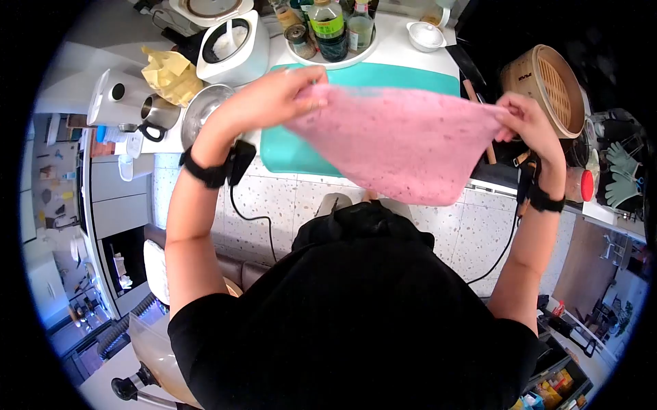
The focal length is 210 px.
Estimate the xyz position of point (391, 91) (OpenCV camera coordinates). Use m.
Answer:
(0.074, -0.165, 0.267)

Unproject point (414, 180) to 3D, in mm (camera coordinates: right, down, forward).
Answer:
(164, -53, 446)

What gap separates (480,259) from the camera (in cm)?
143.4

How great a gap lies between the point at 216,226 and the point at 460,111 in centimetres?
182.6

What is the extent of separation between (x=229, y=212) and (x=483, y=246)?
210.6cm

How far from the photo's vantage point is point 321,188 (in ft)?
4.652

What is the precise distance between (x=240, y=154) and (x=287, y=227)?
4.187 feet

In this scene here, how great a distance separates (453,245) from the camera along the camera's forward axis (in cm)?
142.4

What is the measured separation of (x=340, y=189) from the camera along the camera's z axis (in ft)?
4.626

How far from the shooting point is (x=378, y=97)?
10.68 inches

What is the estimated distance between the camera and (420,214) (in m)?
1.383

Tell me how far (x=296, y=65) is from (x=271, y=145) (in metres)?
0.282

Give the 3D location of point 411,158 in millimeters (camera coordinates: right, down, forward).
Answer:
(141, -93, 399)

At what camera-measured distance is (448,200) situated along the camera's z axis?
0.424 metres

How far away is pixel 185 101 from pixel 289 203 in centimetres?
100.6

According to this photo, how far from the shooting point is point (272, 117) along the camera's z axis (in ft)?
0.667

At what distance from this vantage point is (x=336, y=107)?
27.1cm
